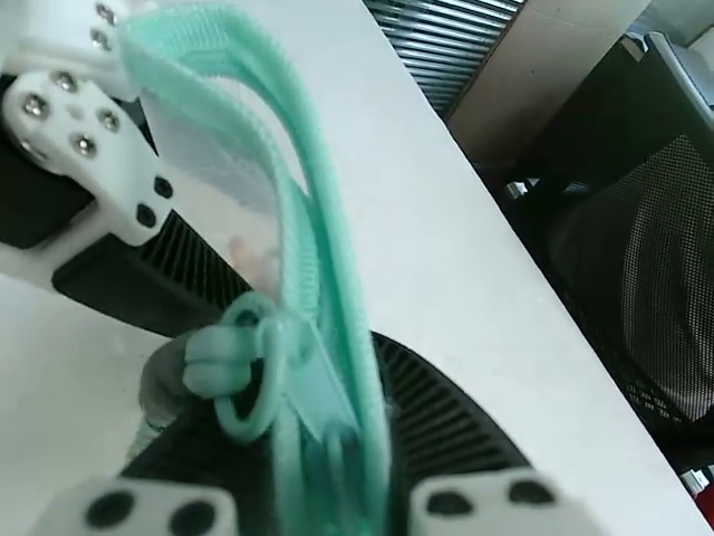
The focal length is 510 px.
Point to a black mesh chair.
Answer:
(647, 247)

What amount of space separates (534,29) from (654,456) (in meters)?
0.82

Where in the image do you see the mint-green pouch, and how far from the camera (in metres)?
(325, 257), 0.110 metres

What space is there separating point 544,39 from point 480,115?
212mm

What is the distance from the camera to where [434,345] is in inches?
15.96

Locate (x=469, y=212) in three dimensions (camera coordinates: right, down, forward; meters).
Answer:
(0.122, -0.049, 0.522)

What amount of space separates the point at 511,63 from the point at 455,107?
150mm

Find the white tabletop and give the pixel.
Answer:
(446, 257)

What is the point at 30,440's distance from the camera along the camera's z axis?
232mm

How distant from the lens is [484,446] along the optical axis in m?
0.09

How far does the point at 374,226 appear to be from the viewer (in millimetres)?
437

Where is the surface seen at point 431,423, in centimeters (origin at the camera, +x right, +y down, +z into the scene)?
(1.6, 3.2, 10.0)

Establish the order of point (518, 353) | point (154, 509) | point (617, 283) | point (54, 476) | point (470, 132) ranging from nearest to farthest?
1. point (154, 509)
2. point (54, 476)
3. point (518, 353)
4. point (617, 283)
5. point (470, 132)

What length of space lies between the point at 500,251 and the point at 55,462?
41.6cm

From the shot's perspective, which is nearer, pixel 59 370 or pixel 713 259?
pixel 59 370

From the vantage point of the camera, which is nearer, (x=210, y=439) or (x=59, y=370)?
(x=210, y=439)

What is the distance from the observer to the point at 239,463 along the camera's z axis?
8.9 centimetres

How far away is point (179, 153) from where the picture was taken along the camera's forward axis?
35.9cm

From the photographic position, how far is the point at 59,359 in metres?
0.25

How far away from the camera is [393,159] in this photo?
1.633ft
